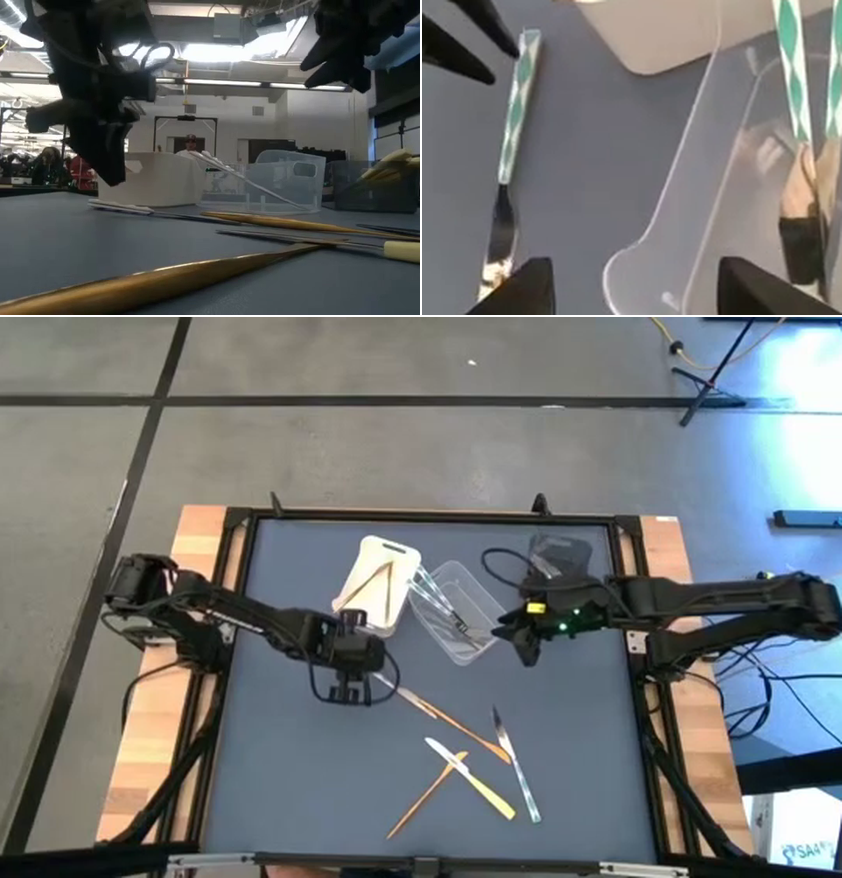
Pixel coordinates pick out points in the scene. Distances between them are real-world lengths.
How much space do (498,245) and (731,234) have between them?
143 millimetres

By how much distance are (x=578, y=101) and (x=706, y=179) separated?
0.109 meters

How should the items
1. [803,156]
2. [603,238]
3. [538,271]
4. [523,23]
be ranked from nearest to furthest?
1. [538,271]
2. [803,156]
3. [603,238]
4. [523,23]

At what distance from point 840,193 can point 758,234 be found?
4.5cm

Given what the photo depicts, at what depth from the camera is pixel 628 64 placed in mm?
362

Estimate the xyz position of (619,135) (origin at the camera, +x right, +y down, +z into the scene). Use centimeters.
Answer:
(-0.8, -1.3, 35.8)

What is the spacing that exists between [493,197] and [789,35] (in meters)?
0.207

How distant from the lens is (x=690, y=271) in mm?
301

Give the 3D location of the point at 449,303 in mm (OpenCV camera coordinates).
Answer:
(-113, 91, 343)

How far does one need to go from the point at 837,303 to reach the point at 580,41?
0.242 meters

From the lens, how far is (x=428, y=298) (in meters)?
0.350

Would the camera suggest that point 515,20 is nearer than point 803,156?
No

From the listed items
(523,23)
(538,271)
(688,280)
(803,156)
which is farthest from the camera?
(523,23)

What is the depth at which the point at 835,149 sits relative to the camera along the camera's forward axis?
25.9 centimetres

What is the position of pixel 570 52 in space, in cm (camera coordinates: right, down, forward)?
(-4.4, -7.4, 40.8)

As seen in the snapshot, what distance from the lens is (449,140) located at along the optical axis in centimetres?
40.9

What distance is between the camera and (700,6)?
0.321 m

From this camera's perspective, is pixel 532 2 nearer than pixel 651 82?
No

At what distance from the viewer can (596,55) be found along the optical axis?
397mm

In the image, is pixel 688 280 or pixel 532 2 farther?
pixel 532 2

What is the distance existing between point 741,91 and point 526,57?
16.3 cm

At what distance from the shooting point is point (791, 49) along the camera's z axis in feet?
0.875

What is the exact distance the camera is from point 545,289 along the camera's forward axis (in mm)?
88
